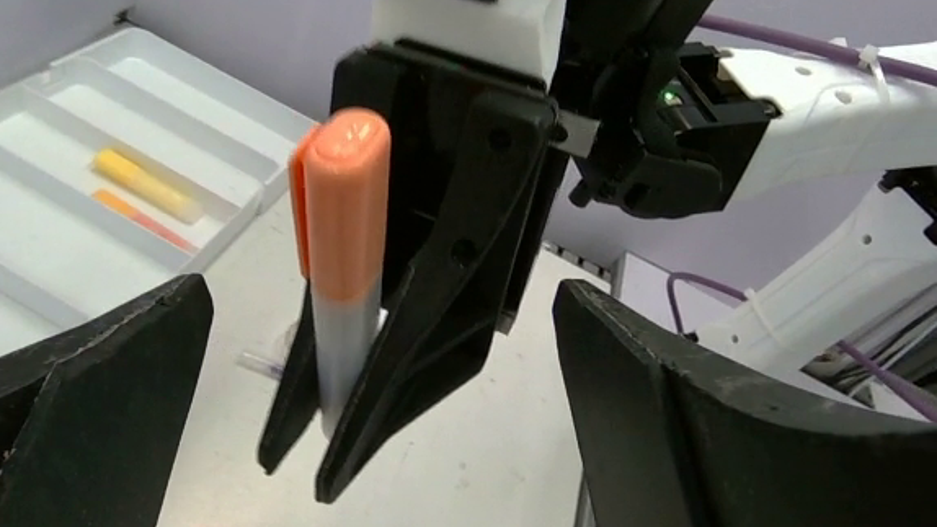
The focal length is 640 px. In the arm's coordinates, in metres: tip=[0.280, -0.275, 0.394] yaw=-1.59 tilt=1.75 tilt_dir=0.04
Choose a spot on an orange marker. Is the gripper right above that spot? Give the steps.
Orange marker: at (340, 165)
Spot straight below the gripper: (363, 328)
Error right in the image: about -0.017 m
Error up in the image: about 0.000 m
Image right, in the arm's axes = (cos(yaw), sin(yaw)) = (cos(-1.59), sin(-1.59)) = (-0.019, -1.000)
Image up, in the arm's axes = (-sin(yaw), cos(yaw)) = (1.000, -0.019)
Move = error right * image right + error up * image up = -0.017 * (-0.019, -1.000) + 0.000 * (1.000, -0.019) = (0.000, 0.017) m
New position = tip + move = (0.280, -0.275) + (0.000, 0.017) = (0.280, -0.258) m
Distance to move = sqrt(0.000^2 + 0.017^2) = 0.017 m
Lined up (within 0.02 m)? 0.017 < 0.02, so yes
